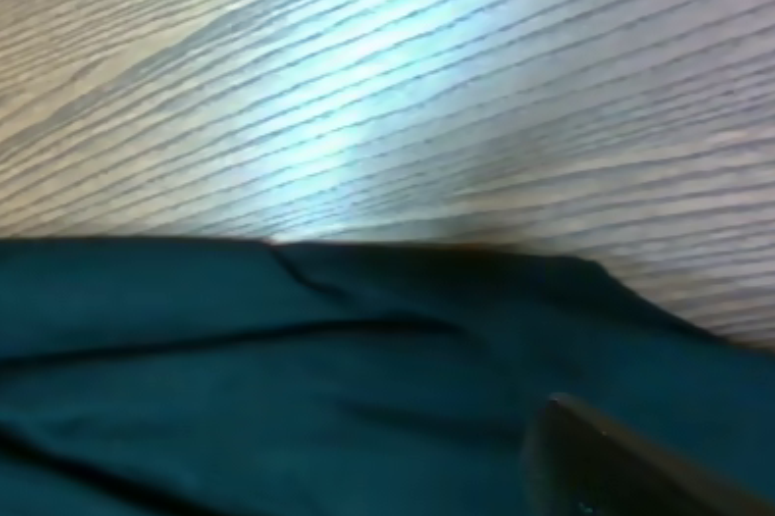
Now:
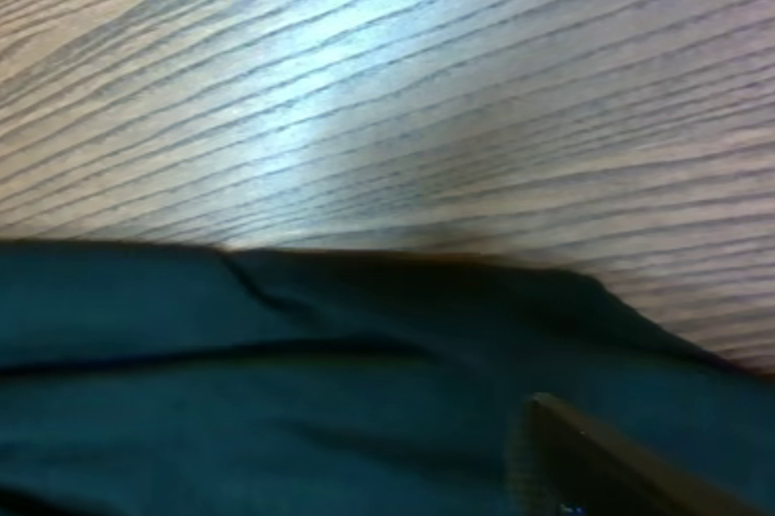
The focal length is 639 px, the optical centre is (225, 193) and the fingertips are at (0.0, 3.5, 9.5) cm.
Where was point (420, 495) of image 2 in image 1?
[449, 461]
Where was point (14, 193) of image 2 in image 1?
[86, 195]
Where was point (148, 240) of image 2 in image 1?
[204, 235]
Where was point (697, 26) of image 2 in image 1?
[679, 43]
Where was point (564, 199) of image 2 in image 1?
[568, 194]
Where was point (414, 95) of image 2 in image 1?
[436, 105]
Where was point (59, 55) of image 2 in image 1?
[128, 75]
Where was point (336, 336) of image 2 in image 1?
[371, 316]
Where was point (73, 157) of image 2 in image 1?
[139, 163]
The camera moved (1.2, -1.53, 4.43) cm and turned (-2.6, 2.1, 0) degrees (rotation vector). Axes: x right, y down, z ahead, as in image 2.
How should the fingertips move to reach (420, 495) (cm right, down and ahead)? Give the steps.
Same point in image 1: (449, 461)
Lens distortion: small
With the camera's turn undone = (449, 461) rotated by (2.6, -2.1, 0) degrees = (419, 425)
Shift in y = 425 - 495 = -70 px
Pixels from centre = 425 - 193 = 232 px
Depth = (focal length × move down - pixels from centre × move ahead) / shift = (639 × (-1.53) - 232 × 4.43) / (-70) = (-977.67 - 1027.76) / (-70) = -2005.43 / (-70) = 28.6 cm
Right of the camera = (x - centre x) × depth / focal length = (420 - 225) × 28.6 / 639 = 8.7 cm
Down from the camera = (y - centre y) × depth / focal length = (495 - 193) × 28.6 / 639 = 13.5 cm
From the fingertips = (right, down, depth) - fingertips = (8.7, 13.5, 28.6) - (0.0, 3.5, 9.5) = (8.7, 10.0, 19.1) cm
Is that point where the fingertips would close? no
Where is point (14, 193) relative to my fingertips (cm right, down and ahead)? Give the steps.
Same point in image 1: (86, 195)
Lens distortion: small
With the camera's turn undone = (86, 195) rotated by (2.6, -2.1, 0) degrees = (61, 166)
Shift in x = 61 - 14 = 47 px
Pixels from centre = 61 - 225 = -164 px
Depth = (focal length × move right - pixels from centre × move ahead) / shift = (639 × 1.2 - (-164) × 4.43) / 47 = (766.8 - (-726.52)) / 47 = 1493.32 / 47 = 31.8 cm
Right of the camera = (x - centre x) × depth / focal length = (14 - 225) × 31.8 / 639 = -10.5 cm
Down from the camera = (y - centre y) × depth / focal length = (193 - 193) × 31.8 / 639 = 0.0 cm
From the fingertips = (right, down, depth) - fingertips = (-10.5, 0.0, 31.8) - (0.0, 3.5, 9.5) = (-10.5, -3.5, 22.3) cm
Is that point where the fingertips would close? no
